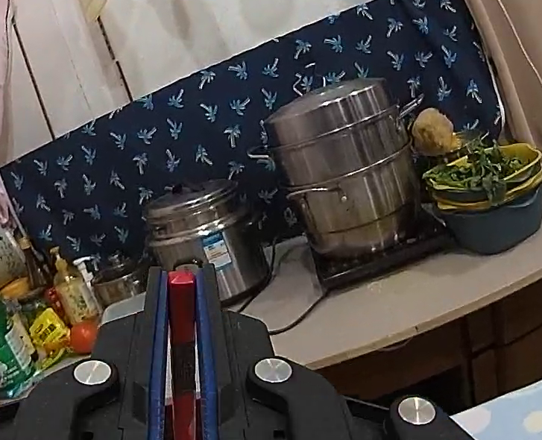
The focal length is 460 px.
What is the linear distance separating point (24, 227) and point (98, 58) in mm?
584

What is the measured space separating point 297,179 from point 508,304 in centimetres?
49.4

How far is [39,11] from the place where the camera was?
1227 mm

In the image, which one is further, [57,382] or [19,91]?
[19,91]

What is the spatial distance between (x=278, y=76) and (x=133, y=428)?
1.18m

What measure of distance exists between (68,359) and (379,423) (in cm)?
107.3

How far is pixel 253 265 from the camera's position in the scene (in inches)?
41.62

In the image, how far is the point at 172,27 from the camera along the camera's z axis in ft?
4.12

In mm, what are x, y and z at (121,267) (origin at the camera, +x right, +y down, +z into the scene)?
(-397, 133, 1198)

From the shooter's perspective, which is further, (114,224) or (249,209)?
(114,224)

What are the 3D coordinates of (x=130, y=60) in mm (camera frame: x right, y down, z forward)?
(-411, -475, 1276)

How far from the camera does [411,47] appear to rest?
1.14 m

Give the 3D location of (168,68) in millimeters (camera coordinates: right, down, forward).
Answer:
(-294, -443, 1283)

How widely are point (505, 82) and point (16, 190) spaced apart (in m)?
1.43

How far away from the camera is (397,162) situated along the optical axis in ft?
2.91

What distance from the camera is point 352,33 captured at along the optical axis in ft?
3.78

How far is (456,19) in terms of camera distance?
108.5 cm

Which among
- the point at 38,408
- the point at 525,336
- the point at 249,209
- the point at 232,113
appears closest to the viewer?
the point at 38,408

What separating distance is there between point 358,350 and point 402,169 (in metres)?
0.38

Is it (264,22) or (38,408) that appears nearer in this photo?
(38,408)

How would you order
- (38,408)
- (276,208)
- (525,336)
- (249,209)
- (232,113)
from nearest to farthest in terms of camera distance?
(38,408) < (525,336) < (249,209) < (232,113) < (276,208)

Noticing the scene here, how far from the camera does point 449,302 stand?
0.72 metres

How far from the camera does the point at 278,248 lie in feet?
4.33
